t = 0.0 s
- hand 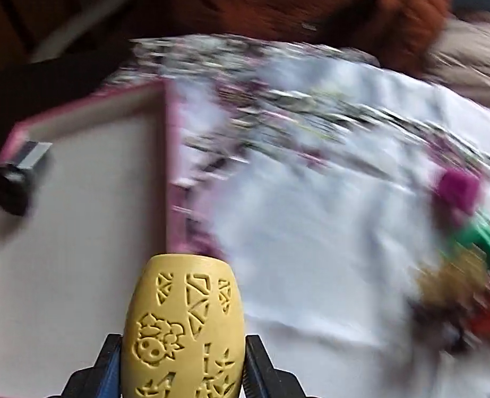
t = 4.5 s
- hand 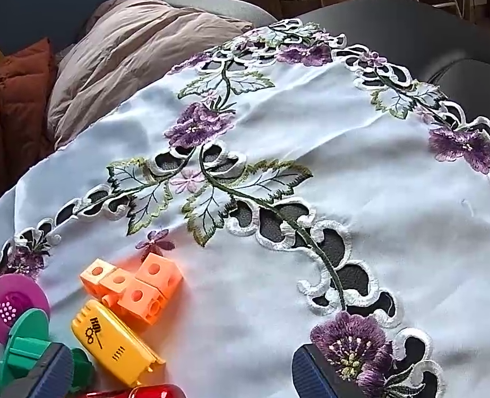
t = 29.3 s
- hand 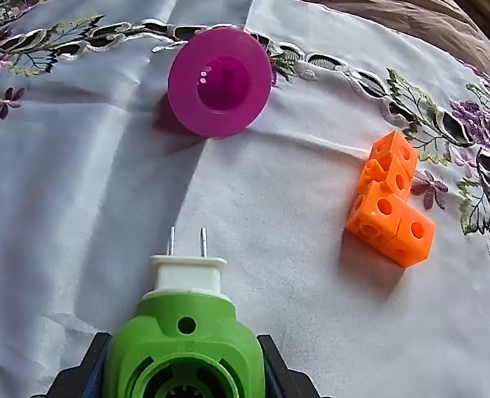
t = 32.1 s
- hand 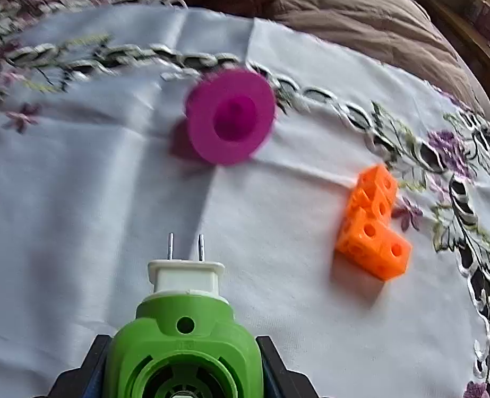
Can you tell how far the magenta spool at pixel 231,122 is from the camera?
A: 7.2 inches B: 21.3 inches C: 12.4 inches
A: 7.2 inches
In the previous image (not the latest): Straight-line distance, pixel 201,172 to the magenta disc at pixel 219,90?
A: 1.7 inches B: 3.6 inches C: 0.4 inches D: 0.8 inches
A: 1.7 inches
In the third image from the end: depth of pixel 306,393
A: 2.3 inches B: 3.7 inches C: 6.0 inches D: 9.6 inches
B: 3.7 inches
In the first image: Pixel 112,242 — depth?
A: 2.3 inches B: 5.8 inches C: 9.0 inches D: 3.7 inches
C: 9.0 inches
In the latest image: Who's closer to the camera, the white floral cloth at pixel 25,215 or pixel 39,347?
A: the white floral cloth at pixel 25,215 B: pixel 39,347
B: pixel 39,347
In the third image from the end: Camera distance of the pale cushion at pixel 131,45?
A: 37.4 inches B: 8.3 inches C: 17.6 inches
C: 17.6 inches
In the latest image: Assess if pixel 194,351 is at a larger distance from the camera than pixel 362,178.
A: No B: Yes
A: No
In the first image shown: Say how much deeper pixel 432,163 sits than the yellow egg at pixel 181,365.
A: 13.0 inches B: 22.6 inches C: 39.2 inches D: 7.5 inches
D: 7.5 inches
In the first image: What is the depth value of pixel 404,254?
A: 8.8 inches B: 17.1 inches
A: 8.8 inches
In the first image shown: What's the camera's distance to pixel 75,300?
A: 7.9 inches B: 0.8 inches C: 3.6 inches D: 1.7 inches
A: 7.9 inches
